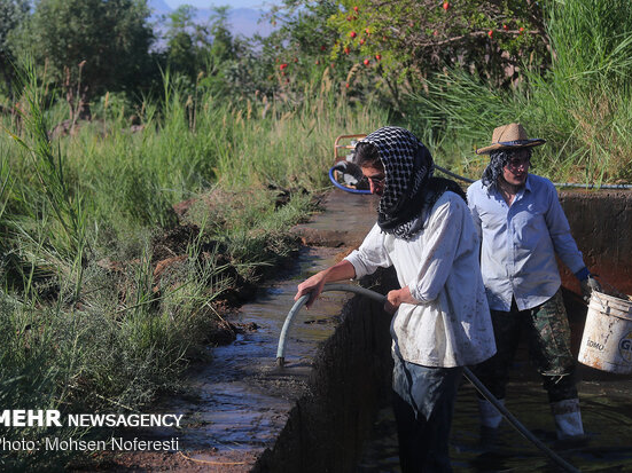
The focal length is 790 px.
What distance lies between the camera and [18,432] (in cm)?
258

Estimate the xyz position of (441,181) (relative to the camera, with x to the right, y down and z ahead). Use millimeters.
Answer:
(545, -240, 3427)

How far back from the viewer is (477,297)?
355 cm

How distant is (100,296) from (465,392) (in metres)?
3.25

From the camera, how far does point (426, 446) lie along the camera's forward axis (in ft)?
11.9

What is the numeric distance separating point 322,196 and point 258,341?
4.31m

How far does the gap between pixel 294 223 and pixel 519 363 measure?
2290 mm

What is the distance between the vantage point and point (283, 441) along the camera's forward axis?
9.85ft

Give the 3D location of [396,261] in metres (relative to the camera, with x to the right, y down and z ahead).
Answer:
(0.37, 0.12, 3.64)

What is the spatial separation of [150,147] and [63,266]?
4261 mm

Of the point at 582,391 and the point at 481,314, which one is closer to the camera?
the point at 481,314

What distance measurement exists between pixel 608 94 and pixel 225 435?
6.50m

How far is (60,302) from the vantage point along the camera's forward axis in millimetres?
3319

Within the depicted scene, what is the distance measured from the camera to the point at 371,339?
5426 millimetres

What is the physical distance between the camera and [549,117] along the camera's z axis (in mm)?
8219

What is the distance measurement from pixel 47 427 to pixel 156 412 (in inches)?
23.3

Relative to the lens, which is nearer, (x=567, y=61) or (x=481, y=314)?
(x=481, y=314)

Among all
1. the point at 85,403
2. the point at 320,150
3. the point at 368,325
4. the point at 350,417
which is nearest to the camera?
the point at 85,403

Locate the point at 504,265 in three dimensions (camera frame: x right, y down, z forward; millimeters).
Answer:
(1160, 177, 4845)

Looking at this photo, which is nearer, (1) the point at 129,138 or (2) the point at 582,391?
(2) the point at 582,391

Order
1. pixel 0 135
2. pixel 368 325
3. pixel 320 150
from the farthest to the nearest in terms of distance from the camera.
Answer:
pixel 320 150
pixel 0 135
pixel 368 325

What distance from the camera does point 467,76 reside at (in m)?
9.60

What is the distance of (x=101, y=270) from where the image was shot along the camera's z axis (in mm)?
4340
